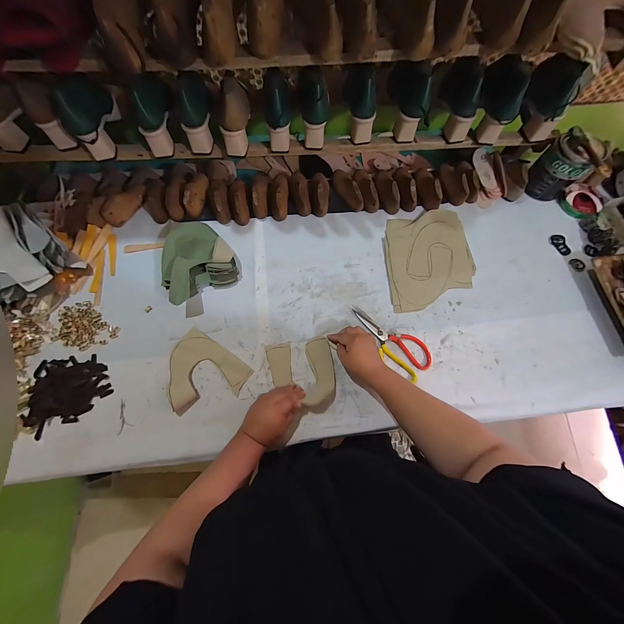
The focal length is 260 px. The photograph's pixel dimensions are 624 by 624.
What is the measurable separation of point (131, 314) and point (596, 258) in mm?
1126

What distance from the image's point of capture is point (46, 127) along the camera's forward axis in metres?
0.587

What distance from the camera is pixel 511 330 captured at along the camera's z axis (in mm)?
626

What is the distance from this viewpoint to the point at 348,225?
712 mm

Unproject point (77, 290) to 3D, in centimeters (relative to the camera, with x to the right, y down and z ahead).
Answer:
(-58.3, -5.2, 66.0)

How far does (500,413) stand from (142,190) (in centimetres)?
103.5

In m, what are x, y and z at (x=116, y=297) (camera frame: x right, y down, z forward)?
(-0.484, -0.035, 0.657)

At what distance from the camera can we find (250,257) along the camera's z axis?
68.0 centimetres

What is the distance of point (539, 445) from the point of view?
1173 mm

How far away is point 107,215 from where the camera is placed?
0.677 meters

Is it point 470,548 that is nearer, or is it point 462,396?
point 470,548

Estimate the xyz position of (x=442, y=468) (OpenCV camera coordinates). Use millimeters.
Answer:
(197, 236, 400)

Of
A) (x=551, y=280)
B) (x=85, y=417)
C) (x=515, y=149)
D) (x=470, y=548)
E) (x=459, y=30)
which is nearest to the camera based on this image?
(x=470, y=548)

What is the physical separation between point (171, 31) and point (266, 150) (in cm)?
27.2

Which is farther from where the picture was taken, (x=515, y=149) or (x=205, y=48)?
(x=515, y=149)

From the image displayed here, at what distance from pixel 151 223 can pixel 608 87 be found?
5.011ft

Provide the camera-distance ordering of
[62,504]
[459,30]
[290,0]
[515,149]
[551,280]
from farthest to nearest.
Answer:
[62,504] → [515,149] → [551,280] → [290,0] → [459,30]

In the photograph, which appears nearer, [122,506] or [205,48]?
[205,48]

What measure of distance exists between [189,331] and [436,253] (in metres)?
0.642

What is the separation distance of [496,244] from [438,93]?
0.399m

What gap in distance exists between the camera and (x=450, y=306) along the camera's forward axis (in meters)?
0.648

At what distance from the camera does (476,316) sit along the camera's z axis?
63.5cm

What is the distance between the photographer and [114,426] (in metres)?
0.562
